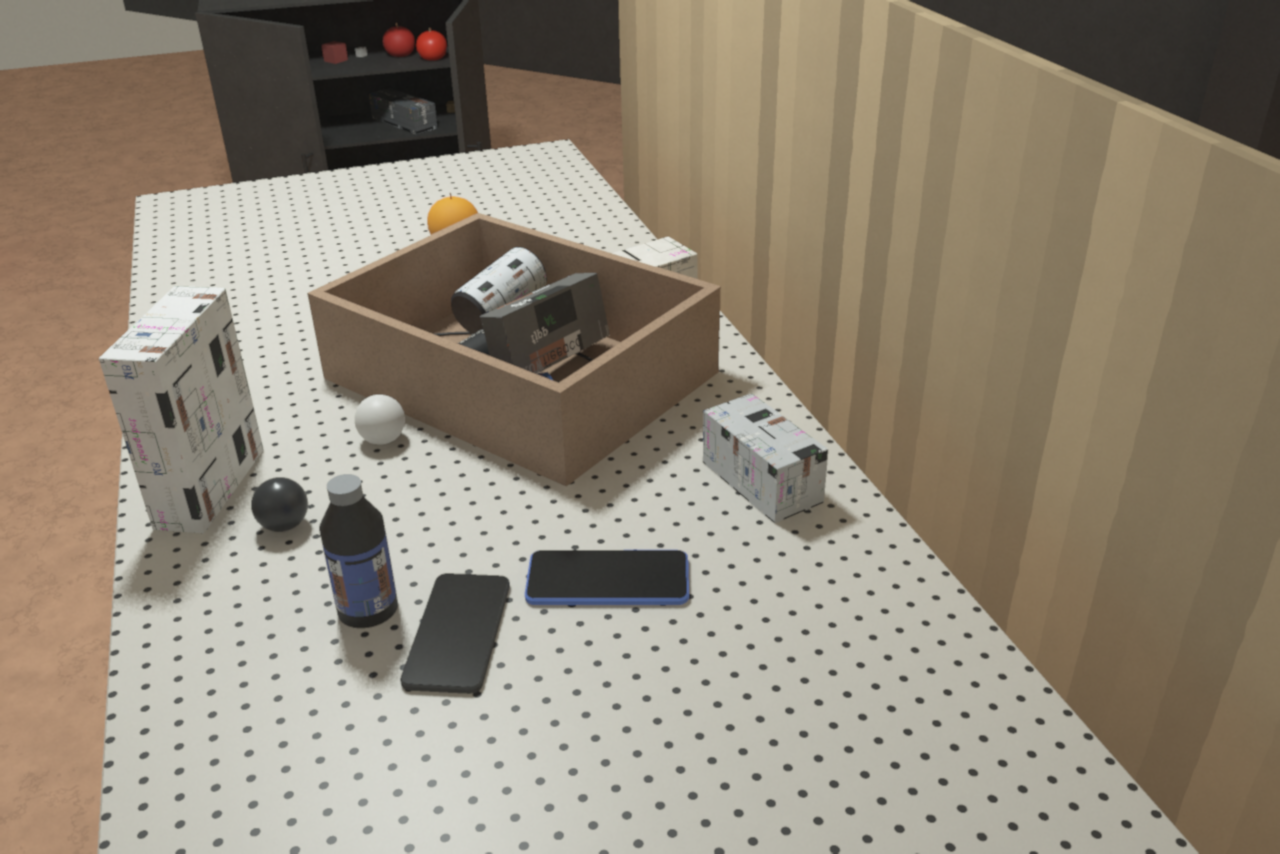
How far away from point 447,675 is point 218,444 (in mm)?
398

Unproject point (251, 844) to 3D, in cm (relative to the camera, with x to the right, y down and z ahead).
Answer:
(-29.5, 31.7, 87.6)

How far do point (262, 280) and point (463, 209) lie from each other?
314 millimetres

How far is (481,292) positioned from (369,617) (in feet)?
1.692

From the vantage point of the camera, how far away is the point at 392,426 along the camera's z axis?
130.2 cm

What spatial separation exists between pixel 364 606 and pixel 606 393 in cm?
35.8

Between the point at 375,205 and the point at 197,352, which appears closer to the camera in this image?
the point at 197,352

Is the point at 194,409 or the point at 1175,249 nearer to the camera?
the point at 1175,249

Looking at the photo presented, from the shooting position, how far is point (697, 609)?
1.087m

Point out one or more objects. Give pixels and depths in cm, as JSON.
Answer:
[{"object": "ball", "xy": [279, 504], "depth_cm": 116.2}, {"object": "box", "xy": [764, 457], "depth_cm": 117.3}]

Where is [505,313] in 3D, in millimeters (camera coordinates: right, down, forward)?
(-157, -132, 1345)

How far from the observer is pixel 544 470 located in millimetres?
1266

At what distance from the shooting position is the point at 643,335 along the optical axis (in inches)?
50.76

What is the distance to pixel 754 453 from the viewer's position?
3.888 feet

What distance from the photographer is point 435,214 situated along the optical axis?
68.57 inches

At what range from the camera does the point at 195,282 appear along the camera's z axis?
1.698 m

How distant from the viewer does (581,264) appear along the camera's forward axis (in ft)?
4.910

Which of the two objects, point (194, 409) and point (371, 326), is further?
point (371, 326)
